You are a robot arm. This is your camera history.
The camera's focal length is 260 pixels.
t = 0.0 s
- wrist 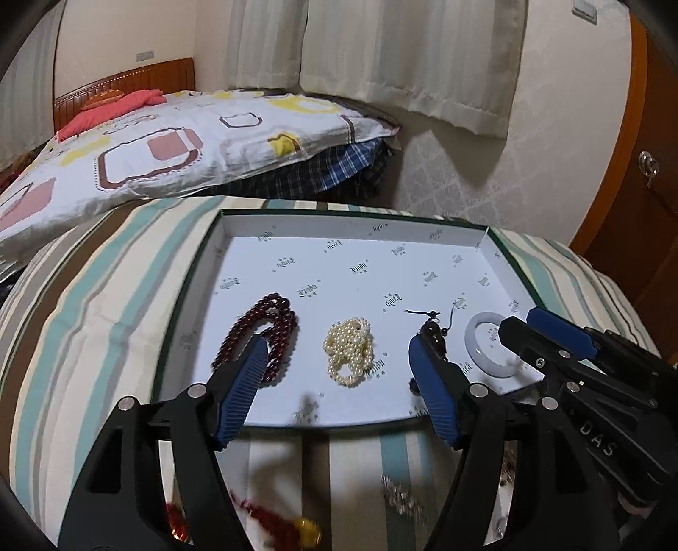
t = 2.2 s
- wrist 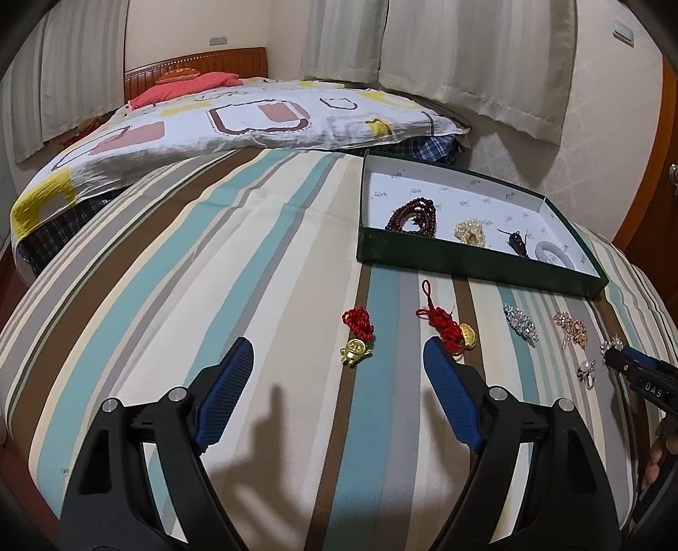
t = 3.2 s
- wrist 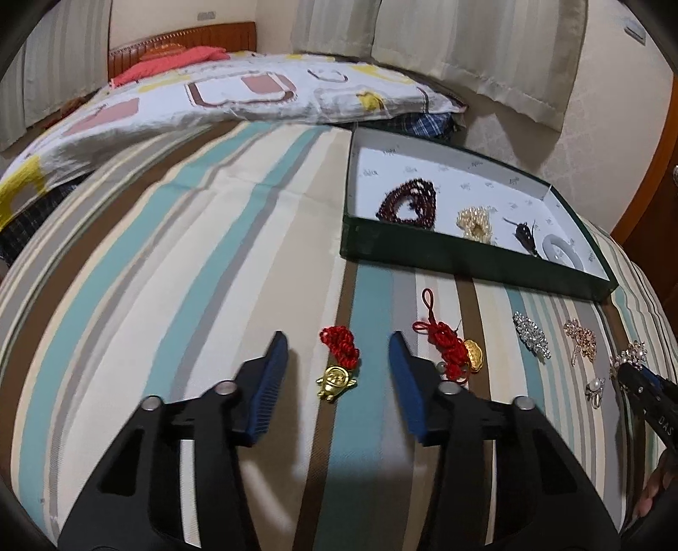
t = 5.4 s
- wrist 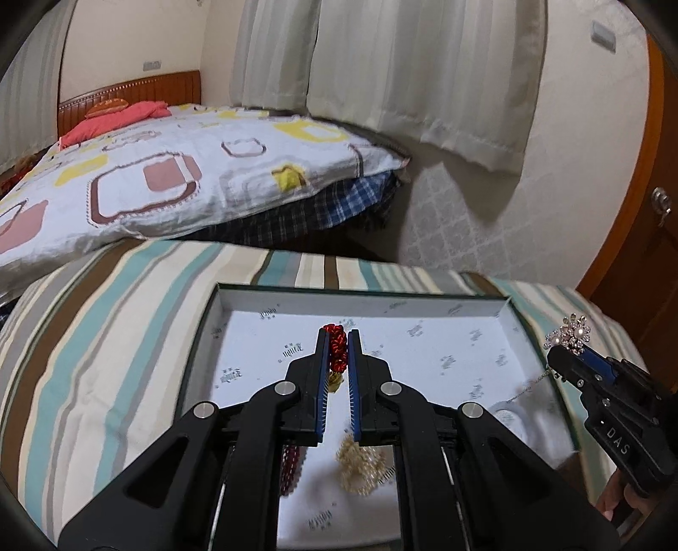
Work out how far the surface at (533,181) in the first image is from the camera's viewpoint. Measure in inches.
23.1
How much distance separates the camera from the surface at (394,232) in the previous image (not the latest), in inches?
6.1
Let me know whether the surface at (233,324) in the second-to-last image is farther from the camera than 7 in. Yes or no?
No.
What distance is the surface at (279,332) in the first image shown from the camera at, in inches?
7.2
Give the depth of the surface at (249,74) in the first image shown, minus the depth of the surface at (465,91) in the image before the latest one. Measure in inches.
10.0
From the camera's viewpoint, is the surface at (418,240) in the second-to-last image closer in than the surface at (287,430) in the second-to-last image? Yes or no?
No.
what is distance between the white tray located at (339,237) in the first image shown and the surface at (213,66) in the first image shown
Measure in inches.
86.6
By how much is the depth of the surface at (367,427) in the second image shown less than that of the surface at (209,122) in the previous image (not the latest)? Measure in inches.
10.0
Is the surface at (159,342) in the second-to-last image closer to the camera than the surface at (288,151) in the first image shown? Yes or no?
Yes.
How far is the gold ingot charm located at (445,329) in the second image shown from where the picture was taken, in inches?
6.5
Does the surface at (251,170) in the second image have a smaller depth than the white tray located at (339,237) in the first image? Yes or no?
No.
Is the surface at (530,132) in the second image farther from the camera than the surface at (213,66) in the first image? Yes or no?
No.
